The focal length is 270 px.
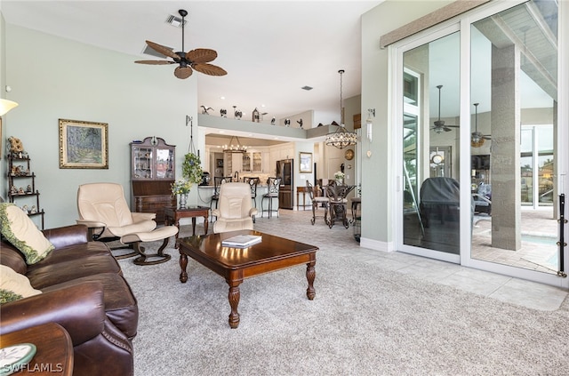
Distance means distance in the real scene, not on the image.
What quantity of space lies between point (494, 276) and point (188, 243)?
3.25 m

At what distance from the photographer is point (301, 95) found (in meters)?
8.24

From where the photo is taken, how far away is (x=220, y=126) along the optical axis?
7.59 meters

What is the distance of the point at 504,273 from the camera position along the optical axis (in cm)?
299

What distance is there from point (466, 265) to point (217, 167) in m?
12.2

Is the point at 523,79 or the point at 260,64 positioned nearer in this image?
the point at 523,79

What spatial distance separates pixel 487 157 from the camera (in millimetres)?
3199

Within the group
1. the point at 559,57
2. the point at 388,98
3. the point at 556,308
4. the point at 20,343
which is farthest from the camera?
the point at 388,98

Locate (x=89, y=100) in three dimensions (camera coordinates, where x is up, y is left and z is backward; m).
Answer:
(1.66, 3.72, -5.18)

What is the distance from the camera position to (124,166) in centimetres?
558

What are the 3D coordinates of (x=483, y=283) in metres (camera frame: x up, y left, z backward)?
(-0.97, -2.03, -2.77)

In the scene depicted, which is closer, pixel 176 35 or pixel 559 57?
pixel 559 57

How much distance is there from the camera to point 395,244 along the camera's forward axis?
4074 millimetres

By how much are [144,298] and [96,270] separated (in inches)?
26.6

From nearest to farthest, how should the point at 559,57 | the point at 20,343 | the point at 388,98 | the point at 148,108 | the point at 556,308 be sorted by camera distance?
the point at 20,343, the point at 556,308, the point at 559,57, the point at 388,98, the point at 148,108

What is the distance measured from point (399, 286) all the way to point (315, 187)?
7256mm

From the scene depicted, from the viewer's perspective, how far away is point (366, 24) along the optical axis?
4266 mm

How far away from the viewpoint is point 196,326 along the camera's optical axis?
1.96m

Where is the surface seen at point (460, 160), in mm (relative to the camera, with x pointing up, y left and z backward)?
(342, -2179, -3373)

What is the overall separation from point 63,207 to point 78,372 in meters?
4.98

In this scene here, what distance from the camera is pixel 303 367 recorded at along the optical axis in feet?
5.00

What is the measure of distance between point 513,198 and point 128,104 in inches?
259

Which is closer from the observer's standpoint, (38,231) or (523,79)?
(38,231)
